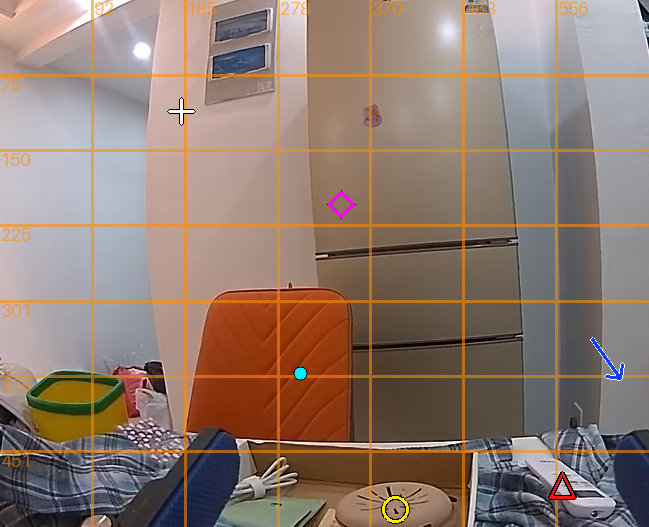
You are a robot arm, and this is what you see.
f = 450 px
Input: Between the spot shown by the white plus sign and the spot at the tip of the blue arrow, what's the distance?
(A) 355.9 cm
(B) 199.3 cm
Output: B
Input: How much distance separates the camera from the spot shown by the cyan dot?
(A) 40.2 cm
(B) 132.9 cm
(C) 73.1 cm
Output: C
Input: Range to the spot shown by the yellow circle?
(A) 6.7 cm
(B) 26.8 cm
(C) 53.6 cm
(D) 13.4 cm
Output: B
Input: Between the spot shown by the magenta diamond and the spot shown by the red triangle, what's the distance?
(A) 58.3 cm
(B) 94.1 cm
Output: B
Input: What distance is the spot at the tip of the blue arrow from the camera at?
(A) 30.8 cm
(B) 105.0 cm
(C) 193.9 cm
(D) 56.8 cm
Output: B
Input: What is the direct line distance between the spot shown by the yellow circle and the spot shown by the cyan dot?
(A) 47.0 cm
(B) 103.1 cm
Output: A
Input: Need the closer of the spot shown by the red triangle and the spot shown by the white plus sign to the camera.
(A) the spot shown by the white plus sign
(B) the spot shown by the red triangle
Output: B
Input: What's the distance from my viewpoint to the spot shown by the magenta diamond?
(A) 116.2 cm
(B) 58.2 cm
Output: A
